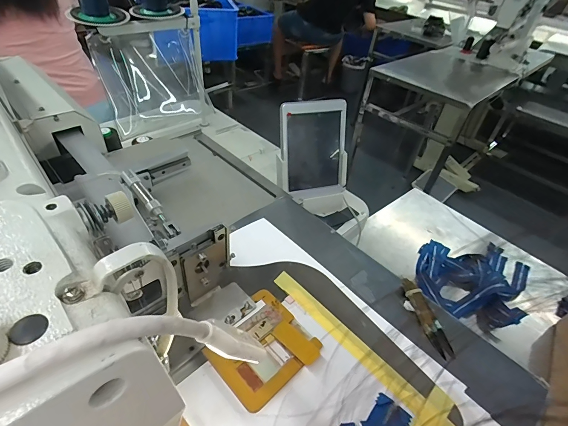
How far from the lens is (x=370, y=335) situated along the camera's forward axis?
1.389 ft

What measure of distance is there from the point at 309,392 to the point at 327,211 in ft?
1.523

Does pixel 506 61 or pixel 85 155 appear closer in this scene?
pixel 85 155

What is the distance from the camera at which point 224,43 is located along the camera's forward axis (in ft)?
4.687

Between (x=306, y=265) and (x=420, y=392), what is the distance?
8.34 inches

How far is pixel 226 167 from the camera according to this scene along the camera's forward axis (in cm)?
67.5

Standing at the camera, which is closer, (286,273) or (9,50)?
(286,273)

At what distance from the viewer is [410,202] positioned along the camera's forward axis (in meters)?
1.068

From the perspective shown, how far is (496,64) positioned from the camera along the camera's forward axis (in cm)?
185.7

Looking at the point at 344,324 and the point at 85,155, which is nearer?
the point at 344,324

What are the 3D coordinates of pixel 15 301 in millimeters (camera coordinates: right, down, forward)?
(-112, 37, 135)

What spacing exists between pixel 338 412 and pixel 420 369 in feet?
0.394

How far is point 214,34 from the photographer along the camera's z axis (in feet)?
4.521

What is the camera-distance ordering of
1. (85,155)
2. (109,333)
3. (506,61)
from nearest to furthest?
1. (109,333)
2. (85,155)
3. (506,61)

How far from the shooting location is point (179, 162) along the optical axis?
58.1 centimetres

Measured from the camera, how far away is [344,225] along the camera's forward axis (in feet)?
2.480

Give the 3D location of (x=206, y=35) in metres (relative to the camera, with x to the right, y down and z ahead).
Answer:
(-0.324, -0.742, 1.365)

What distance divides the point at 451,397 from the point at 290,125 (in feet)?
1.707

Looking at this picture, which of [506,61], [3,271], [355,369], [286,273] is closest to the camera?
[3,271]

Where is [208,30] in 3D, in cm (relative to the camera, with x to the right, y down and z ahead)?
(-31.4, -75.2, 135.2)

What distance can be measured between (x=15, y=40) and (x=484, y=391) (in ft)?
4.539

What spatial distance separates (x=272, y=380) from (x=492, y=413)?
0.815 ft

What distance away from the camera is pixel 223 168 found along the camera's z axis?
2.185 ft
